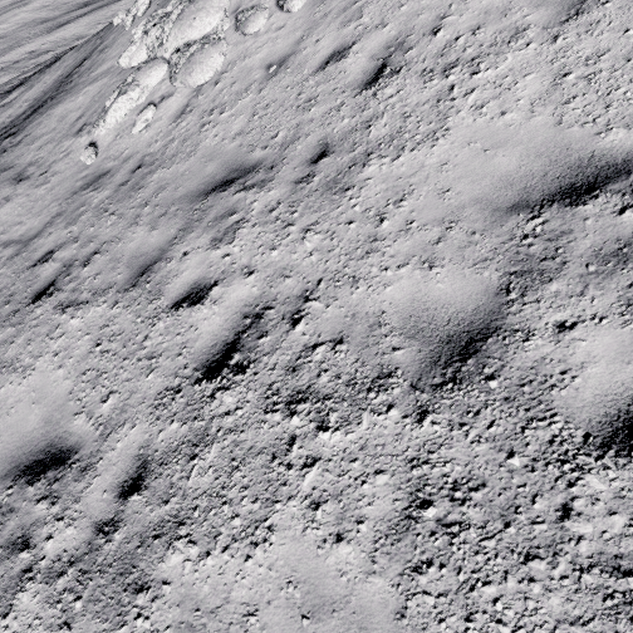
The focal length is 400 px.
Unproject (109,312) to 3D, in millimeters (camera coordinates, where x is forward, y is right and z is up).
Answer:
(5110, -2734, 66)

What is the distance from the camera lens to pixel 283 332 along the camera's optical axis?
3881mm

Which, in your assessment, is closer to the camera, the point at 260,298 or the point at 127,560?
the point at 127,560

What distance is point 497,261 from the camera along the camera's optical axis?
3.41 m

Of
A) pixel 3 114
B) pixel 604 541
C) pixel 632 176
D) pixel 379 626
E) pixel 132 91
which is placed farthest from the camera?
pixel 3 114

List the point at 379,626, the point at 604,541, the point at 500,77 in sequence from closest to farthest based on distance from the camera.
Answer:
the point at 604,541 < the point at 379,626 < the point at 500,77

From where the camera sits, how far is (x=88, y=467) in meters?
4.00

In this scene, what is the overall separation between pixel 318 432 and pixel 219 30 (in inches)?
338

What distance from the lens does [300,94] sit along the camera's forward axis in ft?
19.2

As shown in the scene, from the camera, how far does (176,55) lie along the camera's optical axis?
8051mm

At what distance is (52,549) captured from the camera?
370 cm

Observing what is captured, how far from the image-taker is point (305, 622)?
272 cm

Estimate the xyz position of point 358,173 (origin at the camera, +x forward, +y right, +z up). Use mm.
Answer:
(4531, 463, 1629)

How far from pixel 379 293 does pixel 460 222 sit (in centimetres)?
97

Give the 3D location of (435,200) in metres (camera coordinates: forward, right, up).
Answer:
(3.95, 1.14, 1.14)

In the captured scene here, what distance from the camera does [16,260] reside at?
7249 mm

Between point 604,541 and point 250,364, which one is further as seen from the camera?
point 250,364

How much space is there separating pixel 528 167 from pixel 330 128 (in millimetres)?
2526

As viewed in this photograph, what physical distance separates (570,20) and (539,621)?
17.5 ft

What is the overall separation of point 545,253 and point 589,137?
127cm

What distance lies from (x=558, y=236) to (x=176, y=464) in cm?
376

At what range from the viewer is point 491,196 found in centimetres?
373

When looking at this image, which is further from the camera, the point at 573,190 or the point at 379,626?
the point at 573,190
